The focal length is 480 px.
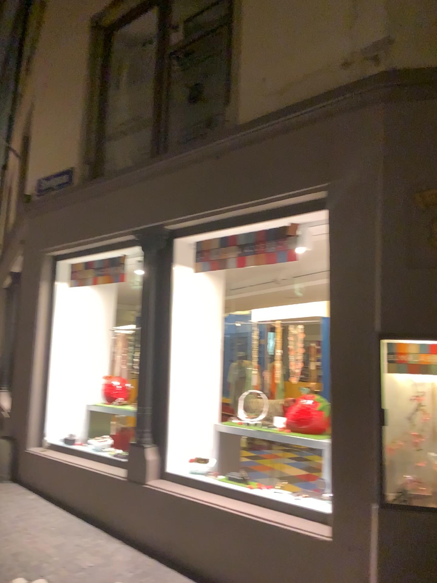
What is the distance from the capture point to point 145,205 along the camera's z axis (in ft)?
15.0

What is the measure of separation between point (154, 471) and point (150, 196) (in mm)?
2487

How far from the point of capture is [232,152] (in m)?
3.91

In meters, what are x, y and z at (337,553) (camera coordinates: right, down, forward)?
(0.73, 1.63, 2.95)

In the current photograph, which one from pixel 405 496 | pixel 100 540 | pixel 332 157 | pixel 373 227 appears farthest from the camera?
pixel 100 540

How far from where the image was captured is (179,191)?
4.28m

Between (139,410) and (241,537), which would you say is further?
(139,410)

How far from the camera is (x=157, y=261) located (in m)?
4.55

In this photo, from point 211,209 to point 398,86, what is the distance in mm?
1645

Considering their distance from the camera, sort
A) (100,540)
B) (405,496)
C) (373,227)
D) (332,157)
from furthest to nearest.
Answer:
(100,540) → (332,157) → (373,227) → (405,496)

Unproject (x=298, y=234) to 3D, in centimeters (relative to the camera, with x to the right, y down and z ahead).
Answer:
(63, -40, 381)

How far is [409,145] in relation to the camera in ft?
9.92

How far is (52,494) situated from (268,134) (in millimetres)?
4102

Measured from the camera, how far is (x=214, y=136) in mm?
4047

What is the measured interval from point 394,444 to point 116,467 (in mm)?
2804

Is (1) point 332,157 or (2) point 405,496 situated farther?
(1) point 332,157

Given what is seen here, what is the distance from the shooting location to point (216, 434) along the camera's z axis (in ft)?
15.0

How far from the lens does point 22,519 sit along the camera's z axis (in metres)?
4.43

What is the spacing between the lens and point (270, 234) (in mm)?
3928

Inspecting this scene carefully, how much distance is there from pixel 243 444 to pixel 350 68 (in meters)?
3.13

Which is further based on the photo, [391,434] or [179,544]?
[179,544]

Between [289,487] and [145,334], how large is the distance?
1.84m

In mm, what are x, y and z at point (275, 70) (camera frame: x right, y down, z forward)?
(445, -1650, 3725)
